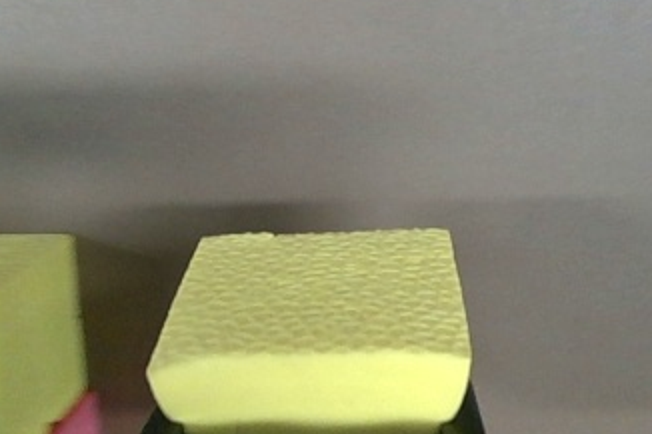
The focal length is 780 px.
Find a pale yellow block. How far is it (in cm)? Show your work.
Position in the image: (311, 329)
Endpoints: (163, 332), (465, 325)
Size in the image = √((465 - 163)² + (332 - 325)²) = 302 px
Physical size ≈ 5.5 cm
Distance from the camera = focal length · physical size / size in the image = 780 · 5.5 / 302 = 14.2 cm
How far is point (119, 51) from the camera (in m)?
0.272
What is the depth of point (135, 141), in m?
0.277
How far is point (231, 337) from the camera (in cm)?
13.7
